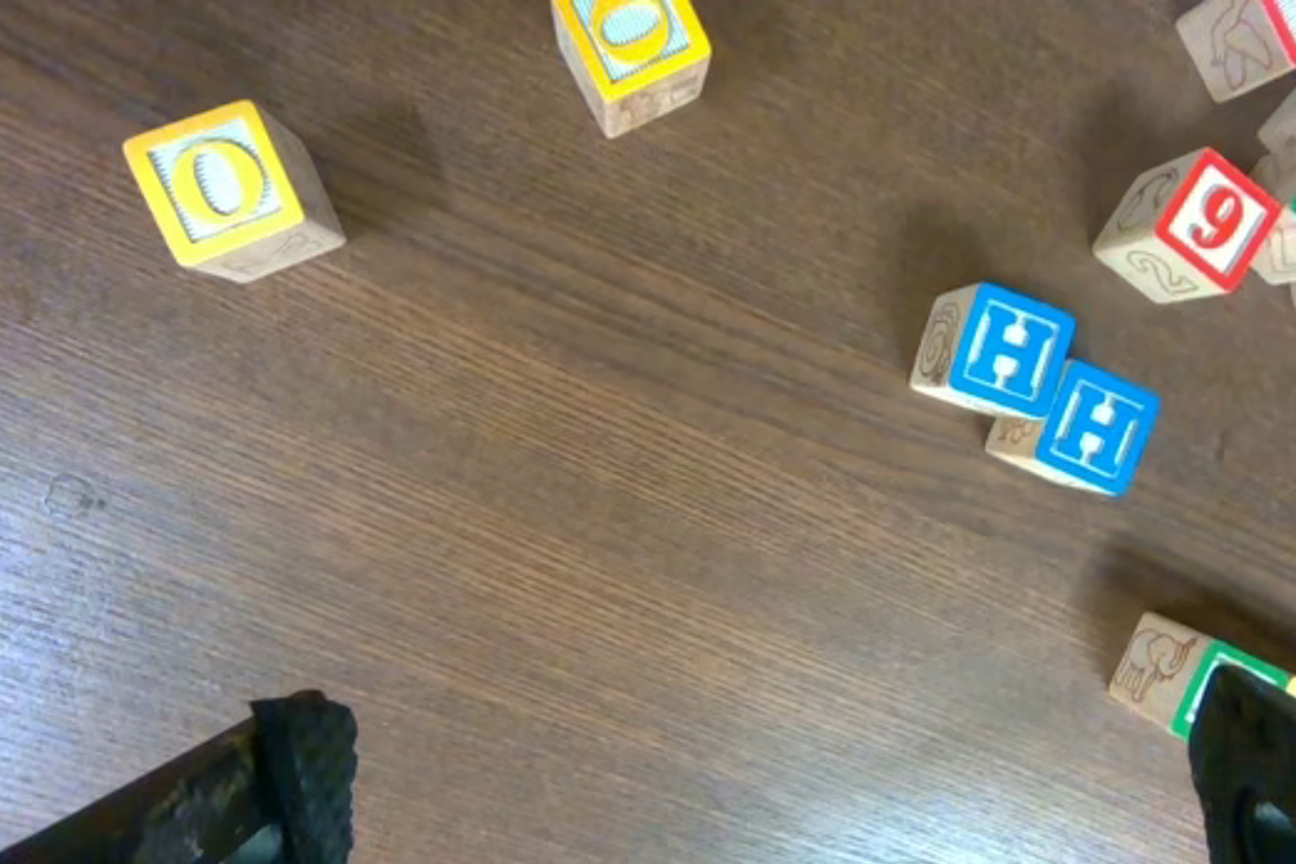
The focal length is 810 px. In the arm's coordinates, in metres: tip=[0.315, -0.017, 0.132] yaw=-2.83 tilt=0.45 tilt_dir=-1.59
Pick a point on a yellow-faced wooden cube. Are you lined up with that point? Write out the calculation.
Yellow-faced wooden cube: pixel (227, 175)
Going straight down, the gripper lands at: (670, 545)
Gap right in the picture ≈ -0.104 m
Gap up in the picture ≈ 0.093 m
Picture right, in the arm's axes = (cos(yaw), sin(yaw)) = (cos(-2.83), sin(-2.83)) = (-0.952, -0.307)
Picture up, in the arm's axes = (-sin(yaw), cos(yaw)) = (0.307, -0.952)
Move = gap right × picture right + gap up × picture up = -0.104 × (-0.952, -0.307) + 0.093 × (0.307, -0.952) = (0.128, -0.057) m
New position = tip + move = (0.315, -0.017) + (0.128, -0.057) = (0.443, -0.074) m
Distance to move = √(0.128² + (-0.057)²) = 0.140 m
Lined up (within 0.02 m)? 0.140 ≥ 0.02, so no
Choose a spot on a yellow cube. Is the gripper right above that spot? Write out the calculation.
Yellow cube: pixel (634, 40)
Going straight down, the gripper lands at: (670, 545)
Gap right in the picture ≈ -0.012 m
Gap up in the picture ≈ 0.130 m
Picture right, in the arm's axes = (cos(yaw), sin(yaw)) = (cos(-2.83), sin(-2.83)) = (-0.952, -0.307)
Picture up, in the arm's axes = (-sin(yaw), cos(yaw)) = (0.307, -0.952)
Move = gap right × picture right + gap up × picture up = -0.012 × (-0.952, -0.307) + 0.130 × (0.307, -0.952) = (0.051, -0.120) m
New position = tip + move = (0.315, -0.017) + (0.051, -0.120) = (0.366, -0.137) m
Distance to move = √(0.051² + (-0.120)²) = 0.130 m
Lined up (within 0.02 m)? 0.130 ≥ 0.02, so no
